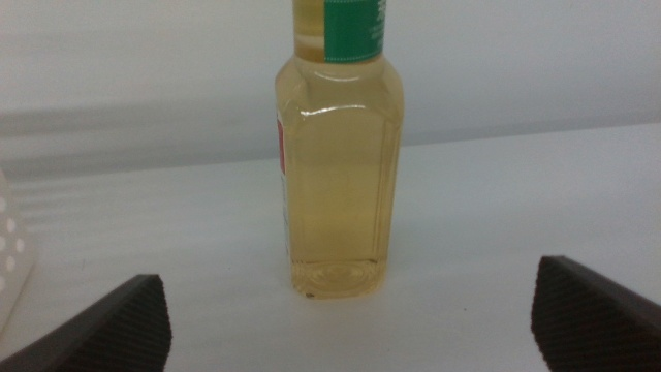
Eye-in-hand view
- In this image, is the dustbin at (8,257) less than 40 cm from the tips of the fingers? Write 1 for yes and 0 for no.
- 1
